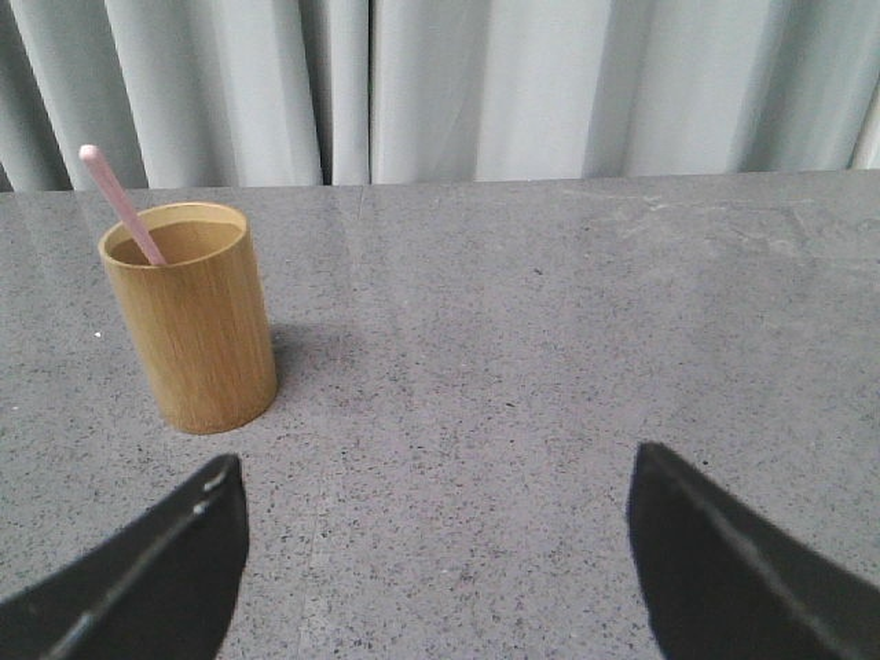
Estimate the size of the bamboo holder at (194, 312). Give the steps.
Actual size ~ 14.6 cm
Edges: (166, 206), (222, 430)
Size in pixels = sqrt((222 - 166)**2 + (430 - 206)**2) = 231 px
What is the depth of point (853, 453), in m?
0.422
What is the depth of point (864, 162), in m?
0.776
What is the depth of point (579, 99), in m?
0.709
